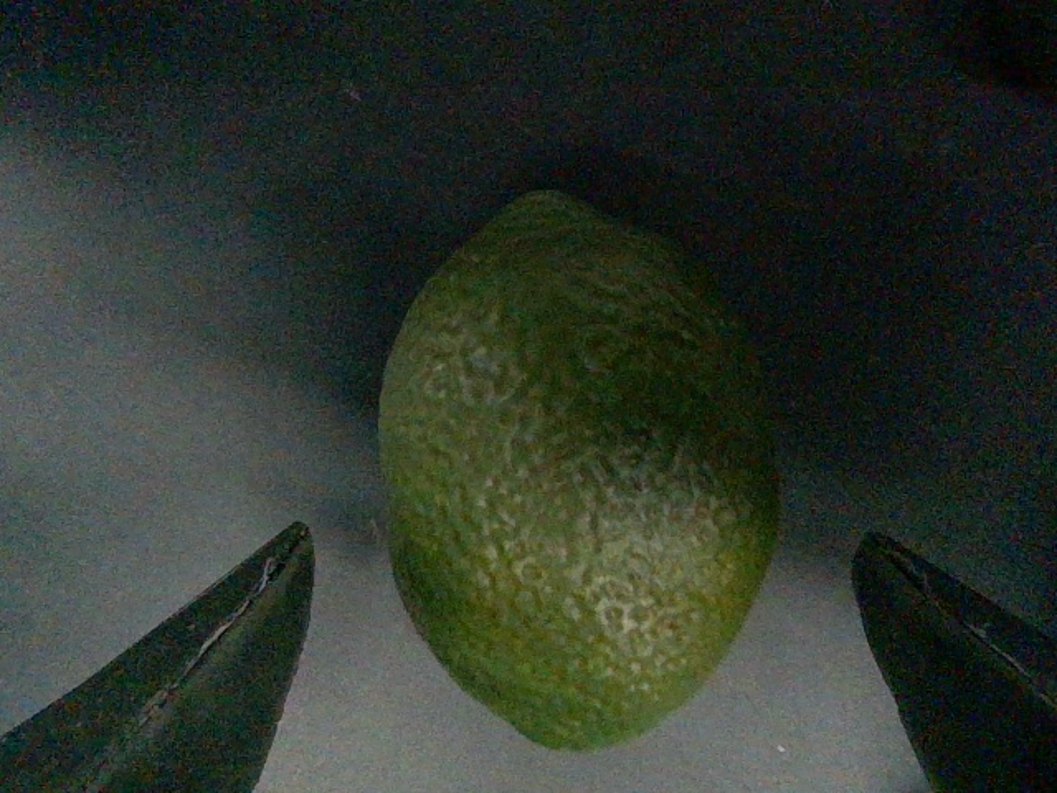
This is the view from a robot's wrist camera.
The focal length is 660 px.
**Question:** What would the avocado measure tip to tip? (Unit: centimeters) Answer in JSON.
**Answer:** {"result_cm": 8.1}

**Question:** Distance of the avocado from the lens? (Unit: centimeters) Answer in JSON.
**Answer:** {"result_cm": 7.8}

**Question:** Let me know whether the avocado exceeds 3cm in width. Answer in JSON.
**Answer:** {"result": true}

